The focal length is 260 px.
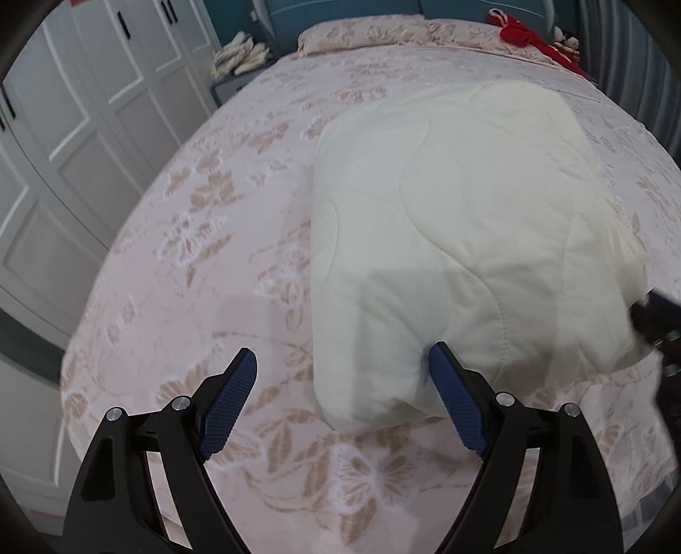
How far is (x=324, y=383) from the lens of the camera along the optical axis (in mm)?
126

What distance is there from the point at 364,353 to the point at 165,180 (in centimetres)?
55.5

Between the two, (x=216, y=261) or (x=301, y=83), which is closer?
(x=216, y=261)

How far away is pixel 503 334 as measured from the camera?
10.1cm

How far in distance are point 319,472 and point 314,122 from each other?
0.52 m

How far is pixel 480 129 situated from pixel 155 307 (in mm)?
365

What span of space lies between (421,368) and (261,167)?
37.5 cm

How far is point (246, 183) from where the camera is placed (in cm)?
35.8

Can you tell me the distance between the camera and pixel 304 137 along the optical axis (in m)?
0.41

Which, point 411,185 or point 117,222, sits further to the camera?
point 117,222

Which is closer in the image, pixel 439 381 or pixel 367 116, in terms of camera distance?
pixel 439 381

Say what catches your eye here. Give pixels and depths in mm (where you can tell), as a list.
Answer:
- pillow [383,33]
- bed [238,222]: 312 mm
- cream quilted garment [447,238]: 115 mm

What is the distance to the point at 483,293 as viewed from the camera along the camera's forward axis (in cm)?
10.5

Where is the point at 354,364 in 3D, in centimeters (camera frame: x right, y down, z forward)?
(0.7, 4.1, 11.8)

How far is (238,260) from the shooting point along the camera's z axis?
0.28m

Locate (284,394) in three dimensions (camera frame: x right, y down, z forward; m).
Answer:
(-0.044, 0.092, 0.189)

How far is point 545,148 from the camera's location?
0.12m

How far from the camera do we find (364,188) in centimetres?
14.6
